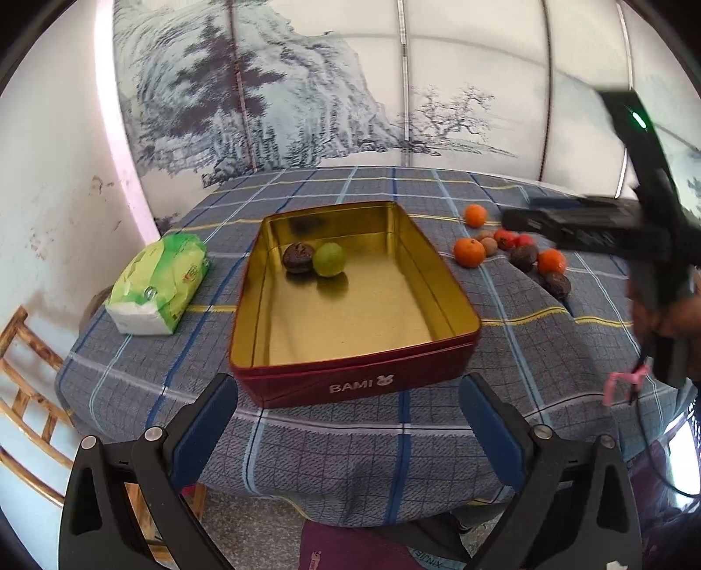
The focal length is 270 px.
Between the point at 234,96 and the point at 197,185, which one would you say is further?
the point at 197,185

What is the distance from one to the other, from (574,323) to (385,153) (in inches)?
29.23

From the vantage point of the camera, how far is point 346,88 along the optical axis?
24.09 inches

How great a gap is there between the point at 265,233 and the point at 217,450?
0.25m

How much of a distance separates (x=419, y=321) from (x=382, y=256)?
0.11 m

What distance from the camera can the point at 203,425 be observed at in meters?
0.07

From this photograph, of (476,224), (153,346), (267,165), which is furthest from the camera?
(267,165)

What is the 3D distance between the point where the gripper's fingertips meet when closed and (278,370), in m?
0.05

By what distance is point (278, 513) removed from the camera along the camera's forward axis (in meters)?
0.55

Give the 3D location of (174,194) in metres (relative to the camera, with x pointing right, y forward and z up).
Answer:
(-0.644, 0.792, 0.383)

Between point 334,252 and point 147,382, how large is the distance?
23.6cm

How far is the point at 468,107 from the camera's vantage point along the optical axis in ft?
2.02

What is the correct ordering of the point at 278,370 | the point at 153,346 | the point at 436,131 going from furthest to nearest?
the point at 436,131 > the point at 153,346 > the point at 278,370

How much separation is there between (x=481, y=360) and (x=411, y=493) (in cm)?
12.3

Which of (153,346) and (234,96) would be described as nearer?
(153,346)

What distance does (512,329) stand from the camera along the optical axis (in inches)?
8.82

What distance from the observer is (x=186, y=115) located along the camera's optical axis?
0.60 m

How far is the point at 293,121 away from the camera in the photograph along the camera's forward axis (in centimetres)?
67.5

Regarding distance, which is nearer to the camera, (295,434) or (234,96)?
(295,434)

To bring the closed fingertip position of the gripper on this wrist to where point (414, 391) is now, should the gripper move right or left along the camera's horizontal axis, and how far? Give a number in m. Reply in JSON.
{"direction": "right", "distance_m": 0.050}

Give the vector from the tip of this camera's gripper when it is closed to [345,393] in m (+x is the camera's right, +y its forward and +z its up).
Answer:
(-0.002, 0.050, -0.032)

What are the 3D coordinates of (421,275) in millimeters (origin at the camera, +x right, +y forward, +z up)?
(77, 279, 24)

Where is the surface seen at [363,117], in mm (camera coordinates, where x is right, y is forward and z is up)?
(45, 678, 539)

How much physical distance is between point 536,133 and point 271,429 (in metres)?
1.03

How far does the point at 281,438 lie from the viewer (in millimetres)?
166

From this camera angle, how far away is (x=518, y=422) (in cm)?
6.6

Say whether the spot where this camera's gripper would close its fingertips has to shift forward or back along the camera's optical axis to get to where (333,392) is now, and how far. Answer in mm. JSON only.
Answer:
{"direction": "forward", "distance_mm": 48}
